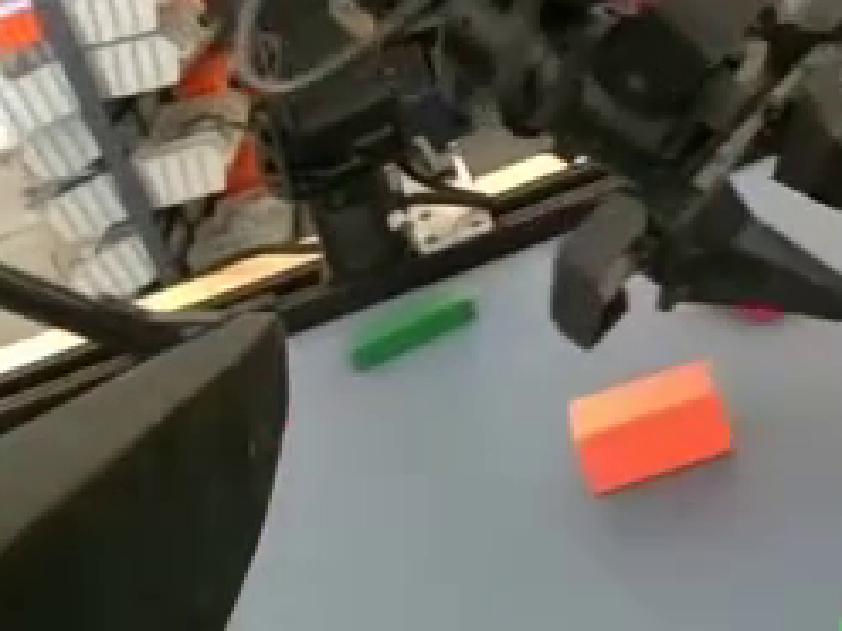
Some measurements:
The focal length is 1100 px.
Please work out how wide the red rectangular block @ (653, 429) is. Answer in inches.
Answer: About 1.5 in across.
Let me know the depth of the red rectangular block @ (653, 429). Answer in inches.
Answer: Estimated at 17.0 in.
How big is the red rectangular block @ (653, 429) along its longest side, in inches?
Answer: Approximately 2.3 in.
